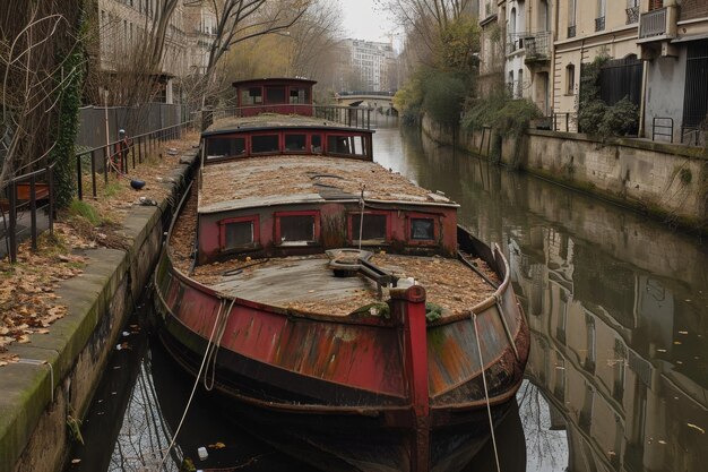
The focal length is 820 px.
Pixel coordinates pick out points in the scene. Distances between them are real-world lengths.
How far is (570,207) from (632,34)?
6962 millimetres

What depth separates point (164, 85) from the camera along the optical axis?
38.2m

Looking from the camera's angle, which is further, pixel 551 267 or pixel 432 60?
pixel 432 60

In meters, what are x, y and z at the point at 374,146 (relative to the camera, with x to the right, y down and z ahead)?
(1.42, -6.04, 55.47)

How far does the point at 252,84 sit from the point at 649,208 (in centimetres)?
1243

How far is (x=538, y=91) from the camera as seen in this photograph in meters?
38.9

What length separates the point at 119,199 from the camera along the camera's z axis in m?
16.1

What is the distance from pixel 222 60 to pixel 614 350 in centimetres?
4507

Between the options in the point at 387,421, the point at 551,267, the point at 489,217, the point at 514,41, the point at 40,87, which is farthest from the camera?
the point at 514,41

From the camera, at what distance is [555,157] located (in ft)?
103

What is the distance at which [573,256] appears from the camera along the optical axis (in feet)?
61.2

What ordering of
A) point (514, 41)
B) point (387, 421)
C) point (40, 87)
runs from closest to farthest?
point (387, 421) → point (40, 87) → point (514, 41)

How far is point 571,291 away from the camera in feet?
50.4

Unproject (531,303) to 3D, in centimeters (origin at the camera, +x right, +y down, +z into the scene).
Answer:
(308, 118, 1429)

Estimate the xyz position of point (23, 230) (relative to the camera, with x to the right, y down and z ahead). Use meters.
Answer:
(-4.27, -0.07, 10.58)

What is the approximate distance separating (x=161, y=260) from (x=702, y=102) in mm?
16809

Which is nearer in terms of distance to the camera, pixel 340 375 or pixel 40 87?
pixel 340 375

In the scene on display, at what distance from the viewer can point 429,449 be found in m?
6.98

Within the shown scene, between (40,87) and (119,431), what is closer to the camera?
(119,431)

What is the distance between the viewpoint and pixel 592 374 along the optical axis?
35.4 feet

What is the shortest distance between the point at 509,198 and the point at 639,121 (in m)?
4.88

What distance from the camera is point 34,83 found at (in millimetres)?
10750

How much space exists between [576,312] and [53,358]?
934 cm
